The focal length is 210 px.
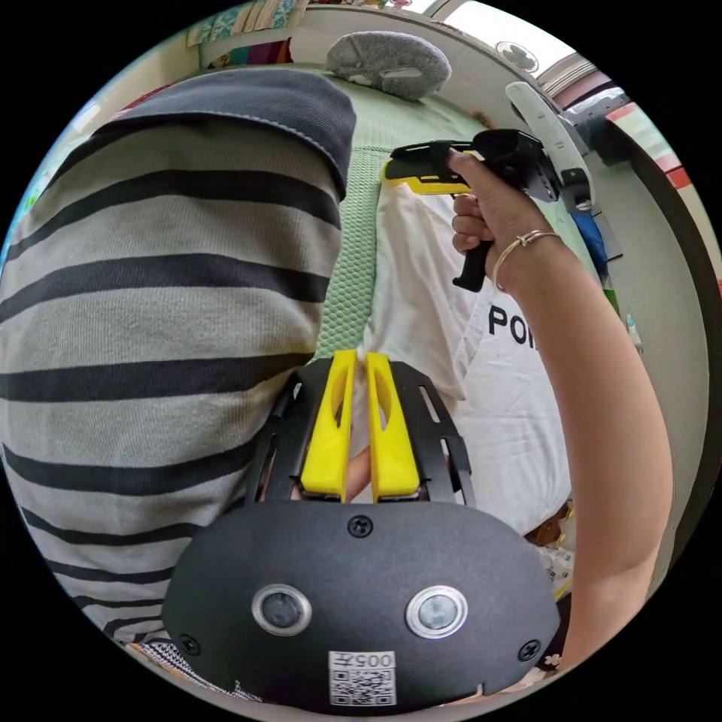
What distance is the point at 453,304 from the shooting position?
0.228 metres

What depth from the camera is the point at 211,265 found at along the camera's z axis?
0.055 m

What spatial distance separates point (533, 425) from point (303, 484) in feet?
1.163

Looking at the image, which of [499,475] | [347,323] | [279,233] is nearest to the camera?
[279,233]

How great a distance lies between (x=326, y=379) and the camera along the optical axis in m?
0.101

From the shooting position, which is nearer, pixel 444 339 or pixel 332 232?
pixel 332 232

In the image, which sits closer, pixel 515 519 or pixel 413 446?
pixel 413 446

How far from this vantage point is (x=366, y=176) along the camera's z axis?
215mm

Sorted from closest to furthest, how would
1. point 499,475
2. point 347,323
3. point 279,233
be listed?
point 279,233, point 347,323, point 499,475

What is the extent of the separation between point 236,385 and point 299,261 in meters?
0.051

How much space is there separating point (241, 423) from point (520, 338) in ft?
1.147

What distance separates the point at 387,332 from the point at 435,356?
5.7 centimetres

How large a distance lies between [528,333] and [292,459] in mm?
362

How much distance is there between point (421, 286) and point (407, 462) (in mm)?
186

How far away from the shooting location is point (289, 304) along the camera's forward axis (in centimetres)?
7.5

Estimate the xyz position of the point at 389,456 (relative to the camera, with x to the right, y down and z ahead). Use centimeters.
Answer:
(0.9, 3.2, 7.2)

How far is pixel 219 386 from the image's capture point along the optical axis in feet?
0.200

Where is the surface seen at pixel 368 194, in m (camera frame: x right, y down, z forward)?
(0.006, -0.215, 0.213)

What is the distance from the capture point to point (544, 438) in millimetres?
269

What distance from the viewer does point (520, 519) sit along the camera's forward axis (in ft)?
0.811

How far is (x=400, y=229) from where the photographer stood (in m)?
0.198

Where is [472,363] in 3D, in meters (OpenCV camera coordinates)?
(0.131, -0.003, 0.235)
